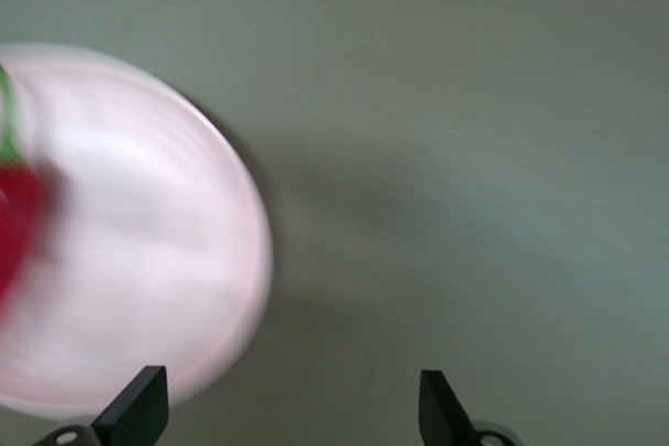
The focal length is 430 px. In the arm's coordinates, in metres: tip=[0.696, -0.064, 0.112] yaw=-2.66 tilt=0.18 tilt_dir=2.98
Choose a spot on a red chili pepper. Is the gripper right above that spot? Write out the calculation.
Red chili pepper: pixel (3, 190)
Spot straight below the gripper: (278, 295)
Gap right in the image ≈ -0.135 m
Gap up in the image ≈ 0.075 m
Image right, in the arm's axes = (cos(yaw), sin(yaw)) = (cos(-2.66), sin(-2.66)) = (-0.886, -0.463)
Image up, in the arm's axes = (-sin(yaw), cos(yaw)) = (0.463, -0.886)
Move = gap right × image right + gap up × image up = -0.135 × (-0.886, -0.463) + 0.075 × (0.463, -0.886) = (0.154, -0.004) m
New position = tip + move = (0.696, -0.064) + (0.154, -0.004) = (0.850, -0.068) m
Distance to move = √(0.154² + (-0.004)²) = 0.154 m
Lined up (within 0.02 m)? 0.154 ≥ 0.02, so no
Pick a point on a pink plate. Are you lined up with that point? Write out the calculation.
Pink plate: pixel (146, 271)
Spot straight below the gripper: (278, 295)
Gap right in the image ≈ -0.077 m
Gap up in the image ≈ 0.023 m
Image right, in the arm's axes = (cos(yaw), sin(yaw)) = (cos(-2.66), sin(-2.66)) = (-0.886, -0.463)
Image up, in the arm's axes = (-sin(yaw), cos(yaw)) = (0.463, -0.886)
Move = gap right × image right + gap up × image up = -0.077 × (-0.886, -0.463) + 0.023 × (0.463, -0.886) = (0.079, 0.015) m
New position = tip + move = (0.696, -0.064) + (0.079, 0.015) = (0.775, -0.049) m
Distance to move = √(0.079² + 0.015²) = 0.080 m
Lined up (within 0.02 m)? 0.080 ≥ 0.02, so no
